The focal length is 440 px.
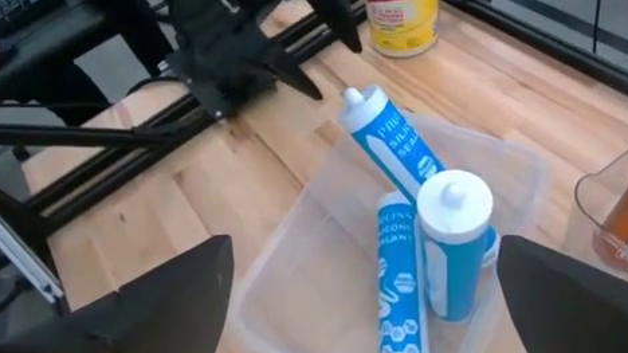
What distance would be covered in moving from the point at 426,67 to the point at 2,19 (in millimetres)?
819

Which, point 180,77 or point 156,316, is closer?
point 156,316

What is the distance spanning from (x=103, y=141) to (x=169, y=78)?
0.212 metres

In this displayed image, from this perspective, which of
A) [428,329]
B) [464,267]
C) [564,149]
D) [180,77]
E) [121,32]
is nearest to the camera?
[464,267]

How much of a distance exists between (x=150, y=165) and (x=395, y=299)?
1.436ft

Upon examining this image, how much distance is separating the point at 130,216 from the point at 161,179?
6.9 centimetres

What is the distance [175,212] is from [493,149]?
1.384 ft

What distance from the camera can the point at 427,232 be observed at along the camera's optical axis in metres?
0.284

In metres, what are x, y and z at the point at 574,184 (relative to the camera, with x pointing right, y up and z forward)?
(0.302, -0.009, 0.490)

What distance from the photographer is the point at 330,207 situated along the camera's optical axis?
553 mm

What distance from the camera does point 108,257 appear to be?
0.594 metres

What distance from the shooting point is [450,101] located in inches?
23.78

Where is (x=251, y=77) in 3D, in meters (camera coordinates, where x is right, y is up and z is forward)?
(-0.098, 0.157, 0.692)

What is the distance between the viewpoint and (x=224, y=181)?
24.42 inches

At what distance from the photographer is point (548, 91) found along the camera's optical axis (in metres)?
0.572

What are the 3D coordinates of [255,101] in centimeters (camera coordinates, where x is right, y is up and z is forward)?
(-9.3, 12.0, 70.0)

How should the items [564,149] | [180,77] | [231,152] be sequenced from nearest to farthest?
[564,149], [231,152], [180,77]

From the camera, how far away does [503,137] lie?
0.548m

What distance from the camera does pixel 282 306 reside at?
1.619 ft

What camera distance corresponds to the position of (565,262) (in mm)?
86

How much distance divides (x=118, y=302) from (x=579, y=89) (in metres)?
0.639

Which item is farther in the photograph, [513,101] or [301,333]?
[513,101]

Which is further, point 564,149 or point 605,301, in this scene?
point 564,149
